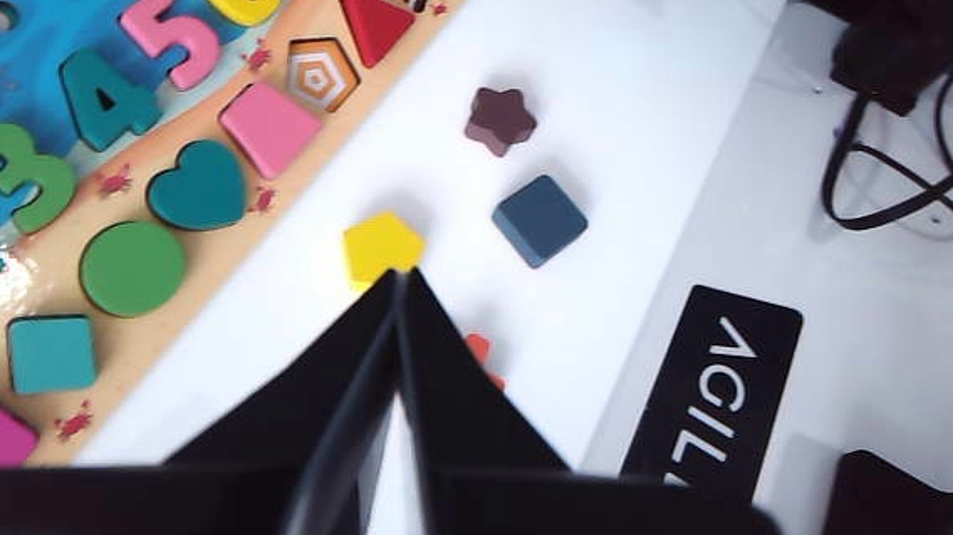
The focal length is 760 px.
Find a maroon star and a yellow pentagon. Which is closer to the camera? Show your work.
Maroon star: at (499, 123), depth: about 35.5 cm
Yellow pentagon: at (383, 244), depth: about 31.7 cm
Compare the depths: 31.7 < 35.5
Closer: yellow pentagon
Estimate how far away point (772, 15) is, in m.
0.452
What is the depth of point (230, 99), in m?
0.313
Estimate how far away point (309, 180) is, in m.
0.321
